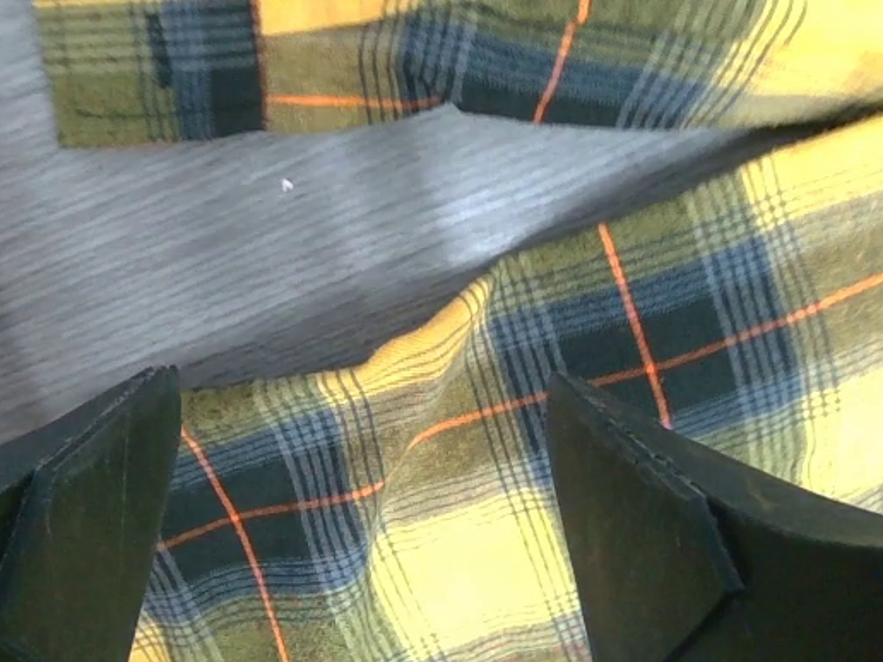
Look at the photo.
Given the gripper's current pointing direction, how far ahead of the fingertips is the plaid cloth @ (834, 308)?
4.2 cm

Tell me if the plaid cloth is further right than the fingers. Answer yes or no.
yes

